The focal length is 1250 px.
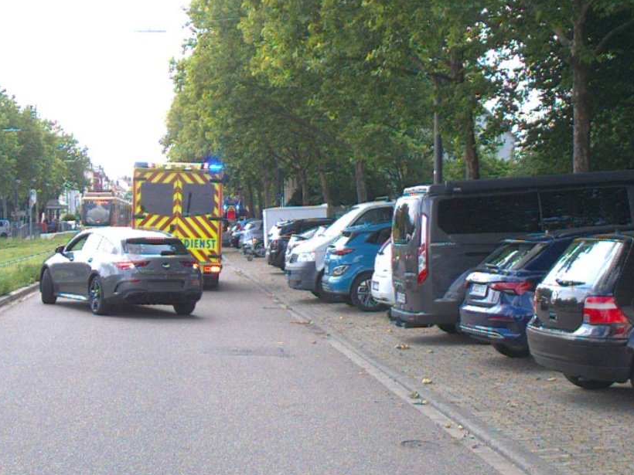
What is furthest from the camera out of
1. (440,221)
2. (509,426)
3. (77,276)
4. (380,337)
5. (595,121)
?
(595,121)

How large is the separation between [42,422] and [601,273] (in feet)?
17.5

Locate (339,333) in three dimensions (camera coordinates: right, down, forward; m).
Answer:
(0.32, 1.36, 18.70)

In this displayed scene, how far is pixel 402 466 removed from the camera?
8304 millimetres

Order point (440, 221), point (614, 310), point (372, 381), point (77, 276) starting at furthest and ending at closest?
point (77, 276) > point (440, 221) > point (372, 381) > point (614, 310)

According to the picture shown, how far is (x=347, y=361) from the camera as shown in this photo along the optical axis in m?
14.9

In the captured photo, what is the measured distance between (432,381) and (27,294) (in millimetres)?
15321

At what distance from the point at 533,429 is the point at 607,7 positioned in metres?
20.0

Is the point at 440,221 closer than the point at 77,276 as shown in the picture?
Yes

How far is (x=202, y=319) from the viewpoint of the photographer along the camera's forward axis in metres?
21.0

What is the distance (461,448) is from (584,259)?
325 cm

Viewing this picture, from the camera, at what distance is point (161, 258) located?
20.8 metres

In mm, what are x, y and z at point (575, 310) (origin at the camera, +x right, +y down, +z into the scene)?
(2177, 586, 10685)

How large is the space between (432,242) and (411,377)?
3569 millimetres

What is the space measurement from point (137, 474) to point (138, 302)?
43.6ft

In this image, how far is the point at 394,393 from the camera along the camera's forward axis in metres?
12.1

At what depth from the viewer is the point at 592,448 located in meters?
8.79

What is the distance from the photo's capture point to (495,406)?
426 inches

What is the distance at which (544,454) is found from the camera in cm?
866

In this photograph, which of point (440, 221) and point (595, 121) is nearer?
point (440, 221)

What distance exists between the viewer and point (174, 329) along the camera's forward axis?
1865 centimetres

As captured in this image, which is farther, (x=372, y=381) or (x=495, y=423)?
(x=372, y=381)

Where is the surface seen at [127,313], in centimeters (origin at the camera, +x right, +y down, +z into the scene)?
(-328, 127, 2155)
